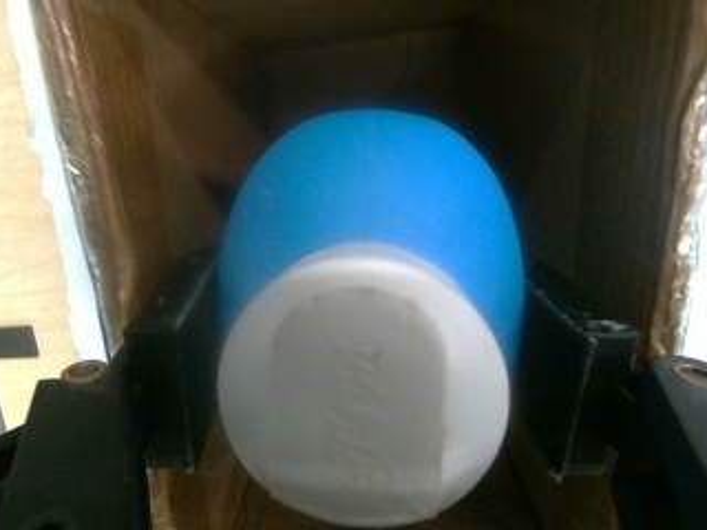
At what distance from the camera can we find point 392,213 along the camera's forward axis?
74mm

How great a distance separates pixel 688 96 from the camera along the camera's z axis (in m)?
0.08

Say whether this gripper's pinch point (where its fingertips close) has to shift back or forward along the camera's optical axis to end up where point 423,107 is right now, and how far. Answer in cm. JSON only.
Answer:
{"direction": "forward", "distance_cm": 12.5}

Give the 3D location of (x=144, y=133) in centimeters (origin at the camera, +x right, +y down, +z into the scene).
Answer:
(-4.4, -2.7, 9.6)

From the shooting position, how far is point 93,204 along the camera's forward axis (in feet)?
0.26

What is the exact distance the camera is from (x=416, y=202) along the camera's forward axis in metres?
0.08

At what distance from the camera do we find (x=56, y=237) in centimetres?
27.3

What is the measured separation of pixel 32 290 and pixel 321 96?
21.7 centimetres

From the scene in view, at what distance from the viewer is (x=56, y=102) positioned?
0.07 metres

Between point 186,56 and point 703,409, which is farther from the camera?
point 186,56

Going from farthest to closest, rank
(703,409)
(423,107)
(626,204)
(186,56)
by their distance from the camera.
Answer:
(423,107)
(186,56)
(626,204)
(703,409)

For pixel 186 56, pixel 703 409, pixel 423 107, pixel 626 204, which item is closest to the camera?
pixel 703 409

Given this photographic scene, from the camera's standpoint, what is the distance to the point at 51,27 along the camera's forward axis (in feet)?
0.23

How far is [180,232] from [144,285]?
0.067ft

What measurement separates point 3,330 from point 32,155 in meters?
0.12

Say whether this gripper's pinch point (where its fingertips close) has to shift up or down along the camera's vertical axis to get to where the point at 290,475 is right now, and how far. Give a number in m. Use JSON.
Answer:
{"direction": "down", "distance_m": 0.024}

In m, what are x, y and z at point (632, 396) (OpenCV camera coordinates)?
(0.041, 0.020, 0.075)

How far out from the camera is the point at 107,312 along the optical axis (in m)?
0.07

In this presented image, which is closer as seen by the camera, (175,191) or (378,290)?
(378,290)

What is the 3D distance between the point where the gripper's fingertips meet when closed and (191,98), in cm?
6.9

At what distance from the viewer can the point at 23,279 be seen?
28.2 cm

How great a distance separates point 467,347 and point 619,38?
0.07 metres

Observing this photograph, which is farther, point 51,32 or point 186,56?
point 186,56

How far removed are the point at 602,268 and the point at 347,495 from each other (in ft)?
0.19

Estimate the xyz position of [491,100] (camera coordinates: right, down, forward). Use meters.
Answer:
(0.051, -0.062, 0.186)

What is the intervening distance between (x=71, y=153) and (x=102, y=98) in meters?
0.01

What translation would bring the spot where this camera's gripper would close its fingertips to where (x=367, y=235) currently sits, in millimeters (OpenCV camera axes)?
(3, -12, -42)
